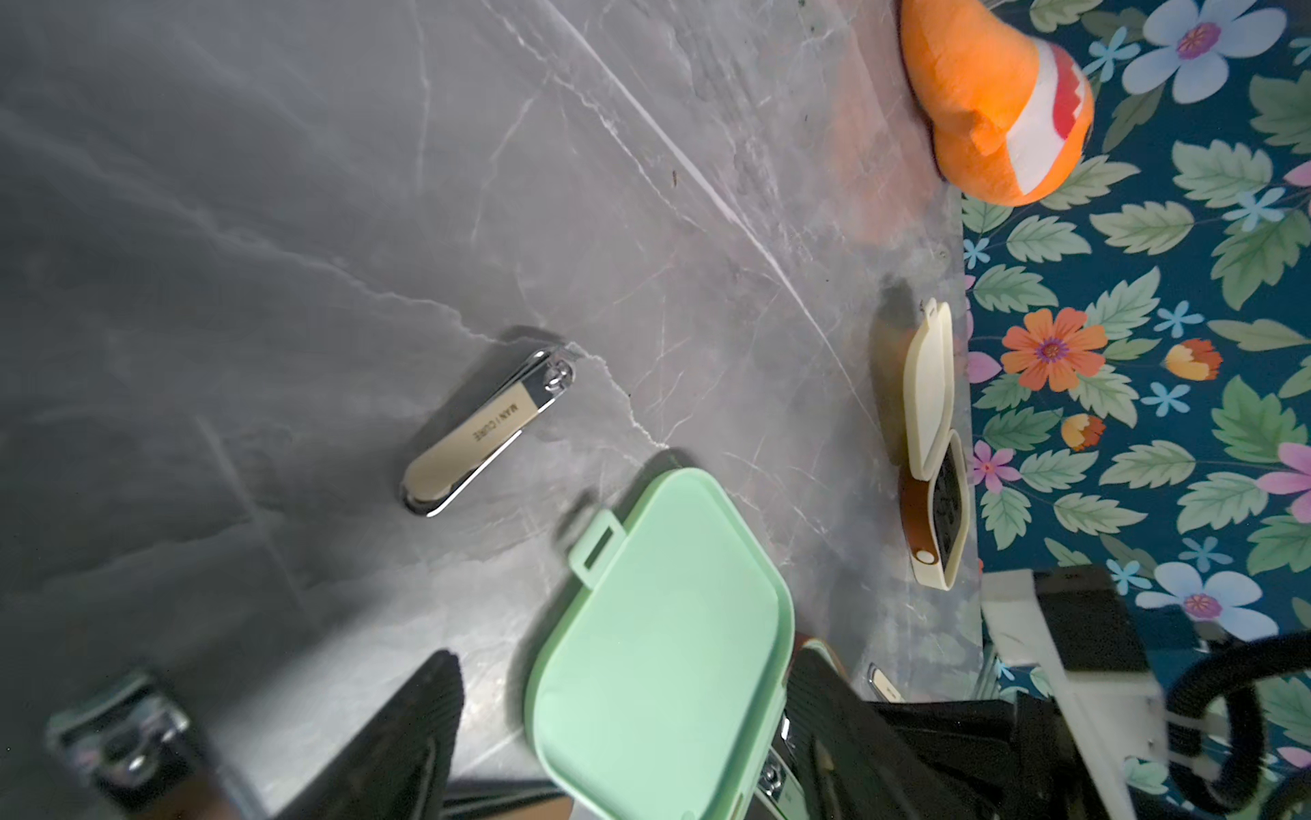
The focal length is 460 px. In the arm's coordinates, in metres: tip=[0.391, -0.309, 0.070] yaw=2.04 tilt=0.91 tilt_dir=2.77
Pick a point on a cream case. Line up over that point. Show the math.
Cream case: pixel (930, 384)
Going straight down, the gripper lands at: (511, 612)
Offset right in the picture ≈ 0.314 m
Offset up in the picture ≈ 0.089 m
Picture right, in the arm's axes = (cos(yaw), sin(yaw)) = (cos(2.04), sin(2.04)) = (-0.452, 0.892)
Picture up, in the arm's axes = (-sin(yaw), cos(yaw)) = (-0.892, -0.452)
Move = offset right · picture right + offset up · picture up = 0.314 · (-0.452, 0.892) + 0.089 · (-0.892, -0.452) = (-0.221, 0.240) m
New position = tip + move = (0.391, -0.309) + (-0.221, 0.240) = (0.170, -0.069) m
Length of the move = √((-0.221)² + 0.240²) = 0.326 m
Lined up already (within 0.02 m)? 0.326 ≥ 0.02, so no
